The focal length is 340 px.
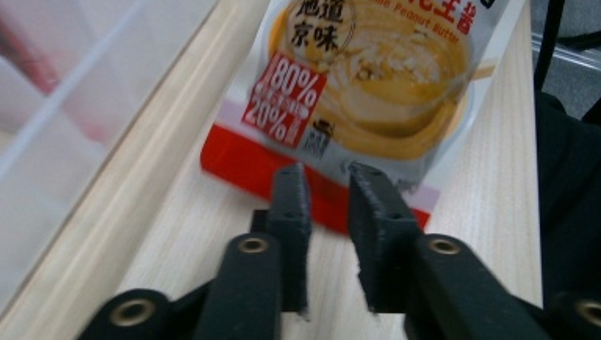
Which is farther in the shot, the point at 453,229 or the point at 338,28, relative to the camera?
the point at 453,229

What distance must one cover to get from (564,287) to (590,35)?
54.48 inches

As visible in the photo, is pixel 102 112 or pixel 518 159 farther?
pixel 518 159

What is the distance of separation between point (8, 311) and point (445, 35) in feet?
0.593

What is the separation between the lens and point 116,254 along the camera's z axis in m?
0.130

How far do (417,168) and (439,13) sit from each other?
2.13 inches

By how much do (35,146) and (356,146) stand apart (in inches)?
4.00

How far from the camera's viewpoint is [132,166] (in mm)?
147

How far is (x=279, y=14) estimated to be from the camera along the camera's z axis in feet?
0.414

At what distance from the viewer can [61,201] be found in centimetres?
12.0

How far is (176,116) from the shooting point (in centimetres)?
16.1

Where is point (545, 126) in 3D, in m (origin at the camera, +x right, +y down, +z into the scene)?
(0.196, -0.035, 0.271)

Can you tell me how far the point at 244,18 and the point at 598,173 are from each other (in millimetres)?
272

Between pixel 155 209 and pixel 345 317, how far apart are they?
8.7cm

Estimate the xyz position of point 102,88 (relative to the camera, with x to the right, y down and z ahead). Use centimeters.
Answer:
(-7.0, -2.9, 12.0)

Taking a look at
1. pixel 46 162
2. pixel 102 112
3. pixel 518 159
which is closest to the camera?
pixel 46 162

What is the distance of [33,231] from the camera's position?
0.111 meters

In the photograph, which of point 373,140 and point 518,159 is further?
point 518,159

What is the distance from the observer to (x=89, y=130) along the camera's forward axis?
0.123 meters

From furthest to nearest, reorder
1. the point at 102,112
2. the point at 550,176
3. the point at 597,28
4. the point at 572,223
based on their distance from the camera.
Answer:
the point at 597,28 → the point at 550,176 → the point at 572,223 → the point at 102,112

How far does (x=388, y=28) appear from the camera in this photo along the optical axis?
4.64 inches

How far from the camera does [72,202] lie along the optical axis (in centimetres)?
12.8

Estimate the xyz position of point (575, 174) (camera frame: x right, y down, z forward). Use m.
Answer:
(0.203, 0.004, 0.251)
